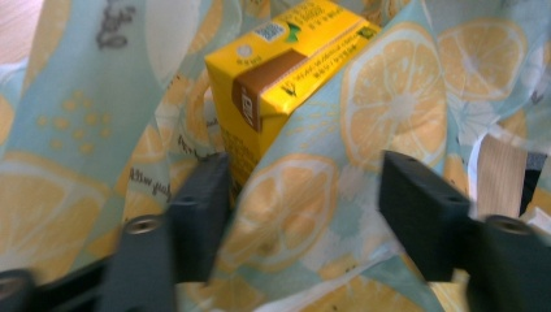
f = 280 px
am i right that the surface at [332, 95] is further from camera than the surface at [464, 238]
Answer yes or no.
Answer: Yes
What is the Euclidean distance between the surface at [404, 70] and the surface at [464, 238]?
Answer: About 0.068 metres
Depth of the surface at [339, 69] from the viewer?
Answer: About 0.098 metres
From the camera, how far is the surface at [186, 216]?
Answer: About 0.071 metres
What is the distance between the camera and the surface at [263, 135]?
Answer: About 0.103 metres
